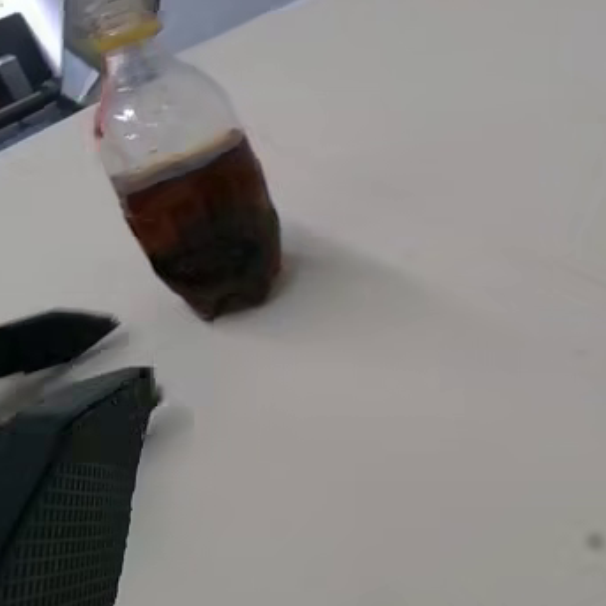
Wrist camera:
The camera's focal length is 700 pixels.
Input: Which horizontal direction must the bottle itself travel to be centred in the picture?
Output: right
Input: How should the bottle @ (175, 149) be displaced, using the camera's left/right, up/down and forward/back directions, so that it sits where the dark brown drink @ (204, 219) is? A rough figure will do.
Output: 1 centimeter right, then 3 centimeters down, then 2 centimeters forward
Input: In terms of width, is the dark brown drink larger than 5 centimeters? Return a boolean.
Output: true
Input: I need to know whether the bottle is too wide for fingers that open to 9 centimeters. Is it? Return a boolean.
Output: false
